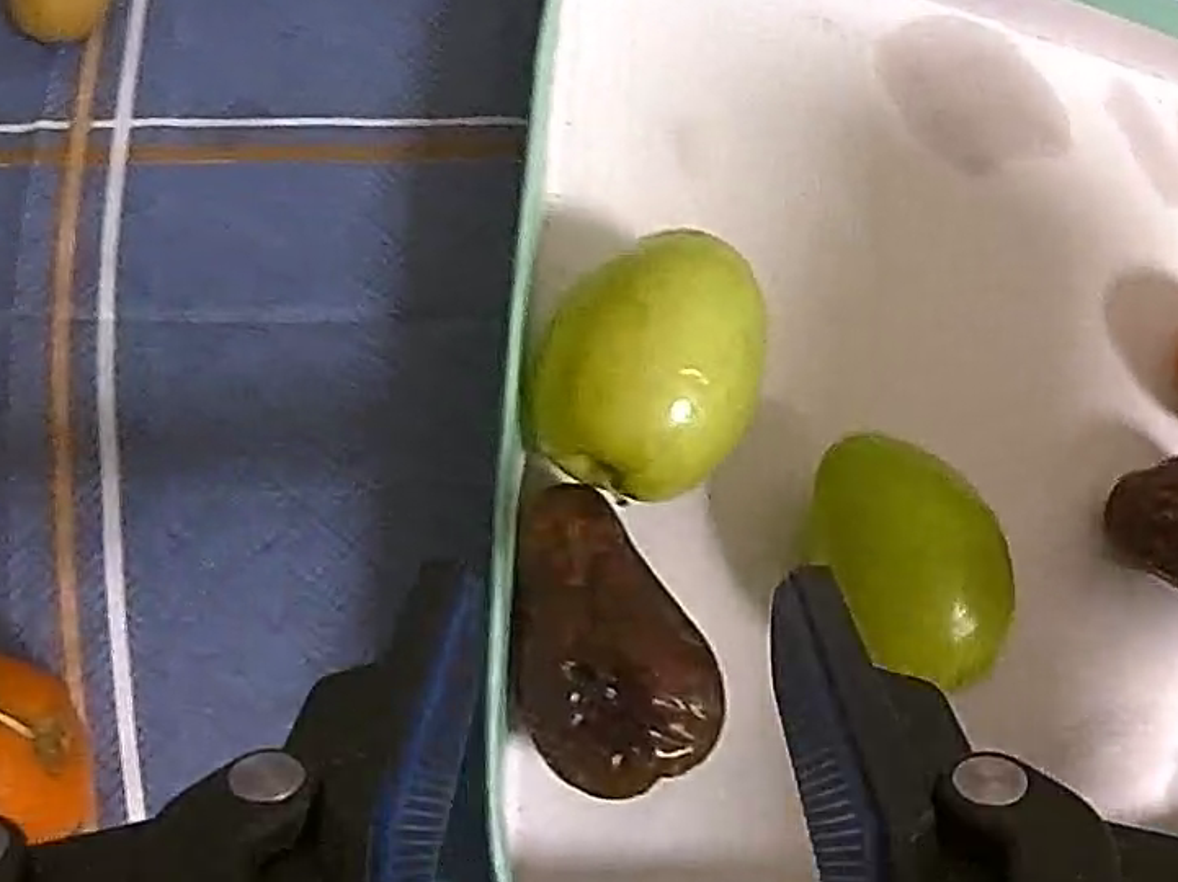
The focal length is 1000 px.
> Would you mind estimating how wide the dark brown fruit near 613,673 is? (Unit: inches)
It measures about 1.2 in.
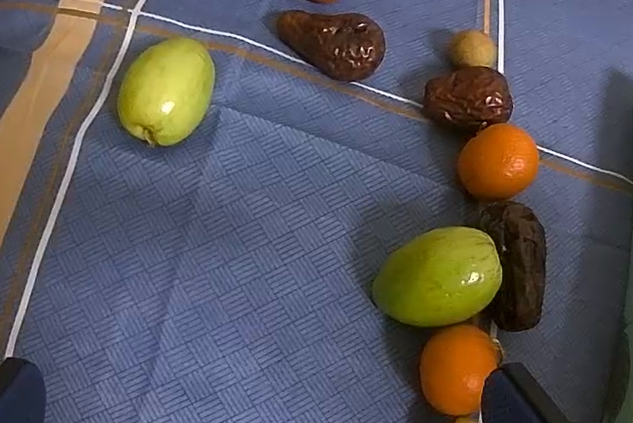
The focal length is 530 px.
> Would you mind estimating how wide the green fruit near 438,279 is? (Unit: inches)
It measures about 1.4 in.
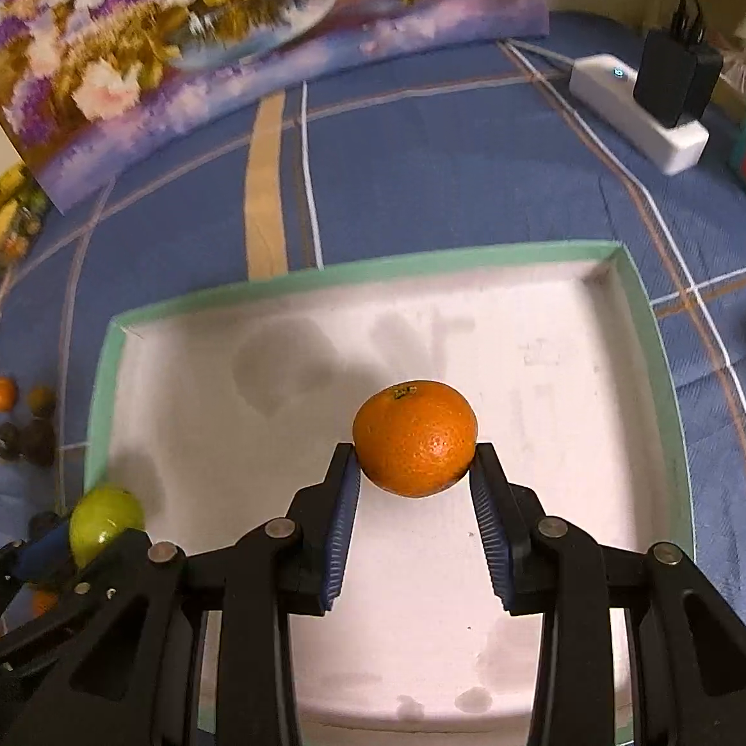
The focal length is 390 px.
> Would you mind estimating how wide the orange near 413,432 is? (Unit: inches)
It measures about 1.4 in.
